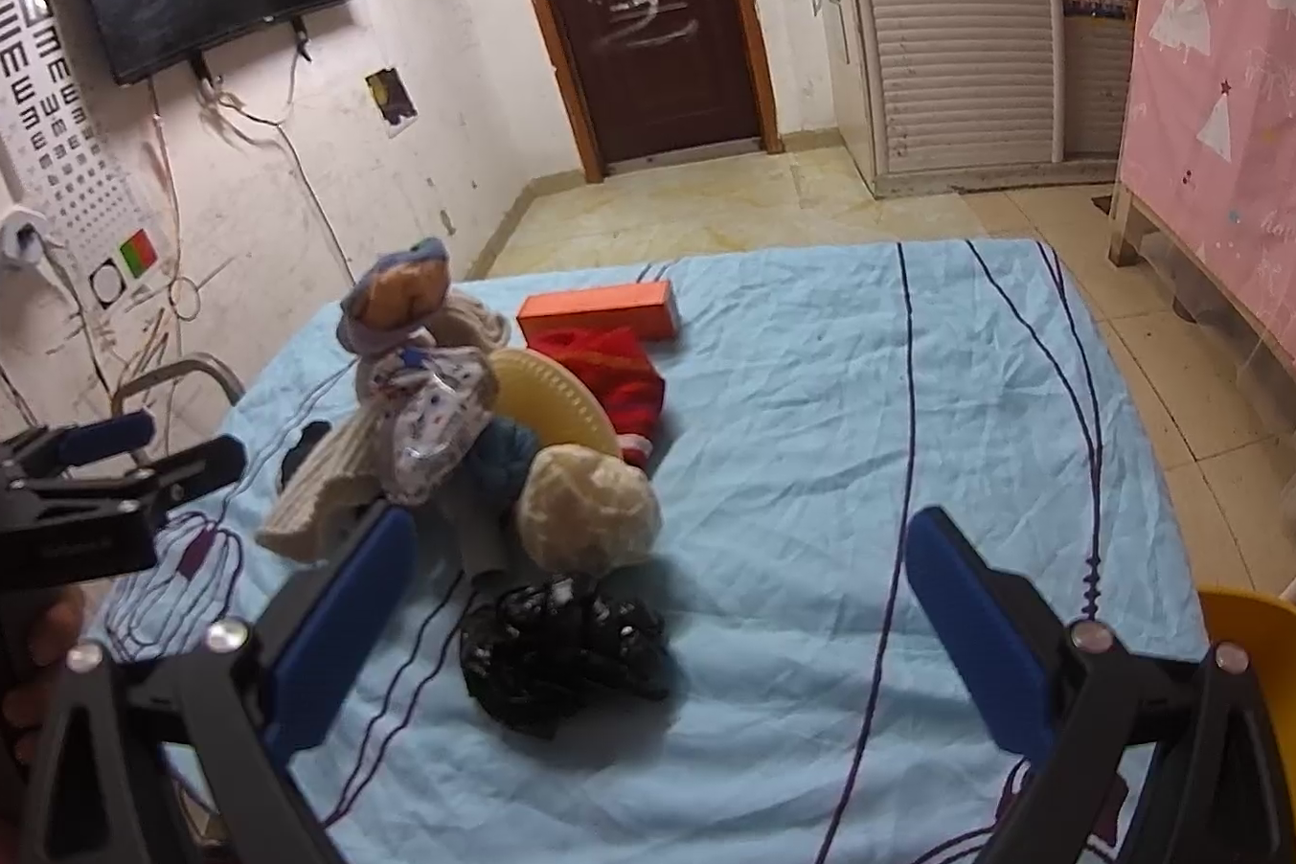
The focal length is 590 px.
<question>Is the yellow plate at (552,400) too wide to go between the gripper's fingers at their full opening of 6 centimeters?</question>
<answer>No</answer>
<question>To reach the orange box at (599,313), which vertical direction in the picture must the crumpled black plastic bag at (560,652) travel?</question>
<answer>Up</answer>
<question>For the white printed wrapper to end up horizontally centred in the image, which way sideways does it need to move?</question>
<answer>Right</answer>
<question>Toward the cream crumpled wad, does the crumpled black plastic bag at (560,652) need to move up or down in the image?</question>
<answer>Up</answer>
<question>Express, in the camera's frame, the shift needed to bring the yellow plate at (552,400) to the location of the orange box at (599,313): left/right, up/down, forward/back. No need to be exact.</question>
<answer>Right 1 centimeter; up 4 centimeters; forward 10 centimeters</answer>
